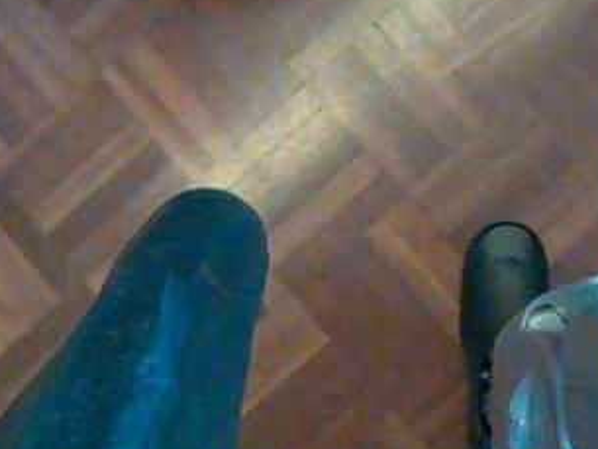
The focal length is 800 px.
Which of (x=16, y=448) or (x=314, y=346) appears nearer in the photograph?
(x=16, y=448)

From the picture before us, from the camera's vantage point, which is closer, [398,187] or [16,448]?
[16,448]

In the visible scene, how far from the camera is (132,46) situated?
0.68 meters

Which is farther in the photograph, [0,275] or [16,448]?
[0,275]

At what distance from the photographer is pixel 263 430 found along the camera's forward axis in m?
0.66

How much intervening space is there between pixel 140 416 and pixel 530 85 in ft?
2.00

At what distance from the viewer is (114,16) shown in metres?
0.68

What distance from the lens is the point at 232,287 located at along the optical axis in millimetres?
81

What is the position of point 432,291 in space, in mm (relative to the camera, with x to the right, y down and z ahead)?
(109, 55, 637)

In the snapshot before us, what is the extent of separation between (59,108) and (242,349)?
64.7 centimetres

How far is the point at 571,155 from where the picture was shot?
61.9cm

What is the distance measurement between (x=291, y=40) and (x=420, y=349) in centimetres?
27.8

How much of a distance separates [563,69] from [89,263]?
426mm

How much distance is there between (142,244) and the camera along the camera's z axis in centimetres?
8.4

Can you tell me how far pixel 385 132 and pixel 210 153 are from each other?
0.15 m

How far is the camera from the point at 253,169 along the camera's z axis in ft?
2.17

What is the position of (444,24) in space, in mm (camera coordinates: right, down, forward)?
(120, -166, 636)

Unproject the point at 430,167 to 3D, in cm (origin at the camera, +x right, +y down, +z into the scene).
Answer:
(10.8, -4.7, 63.8)

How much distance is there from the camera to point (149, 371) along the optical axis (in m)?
0.07

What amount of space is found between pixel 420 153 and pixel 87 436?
1.953 feet

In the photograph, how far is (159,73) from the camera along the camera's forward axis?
0.68 metres
